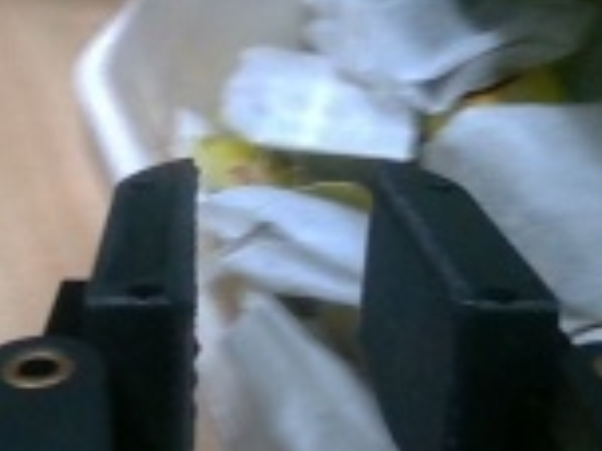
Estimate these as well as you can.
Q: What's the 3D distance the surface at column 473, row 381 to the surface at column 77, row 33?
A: Roughly 22.1 cm
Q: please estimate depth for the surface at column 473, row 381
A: Roughly 7.9 cm
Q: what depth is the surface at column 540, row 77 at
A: Roughly 18.5 cm
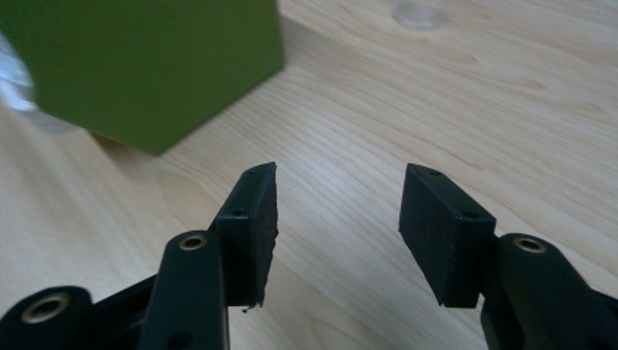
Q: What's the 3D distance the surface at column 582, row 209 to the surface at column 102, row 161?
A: Roughly 28.8 cm
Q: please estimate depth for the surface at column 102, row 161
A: Roughly 20.6 cm
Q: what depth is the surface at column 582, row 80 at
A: Roughly 23.0 cm
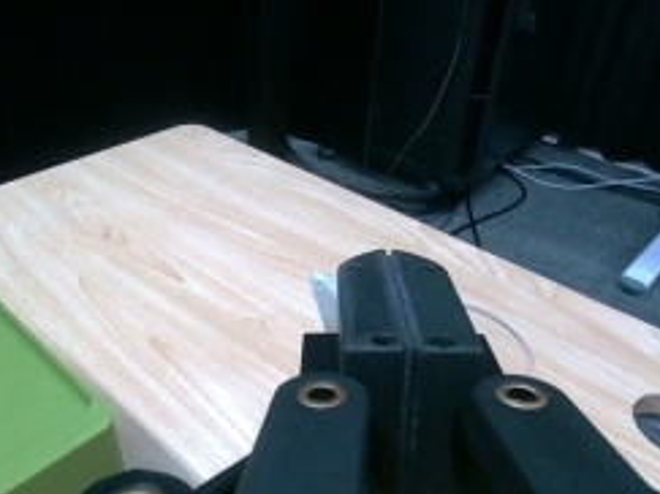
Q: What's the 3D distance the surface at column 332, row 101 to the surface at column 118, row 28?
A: Roughly 58.3 cm
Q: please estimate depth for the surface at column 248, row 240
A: Roughly 48.8 cm
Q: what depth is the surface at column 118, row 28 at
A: Roughly 123.4 cm
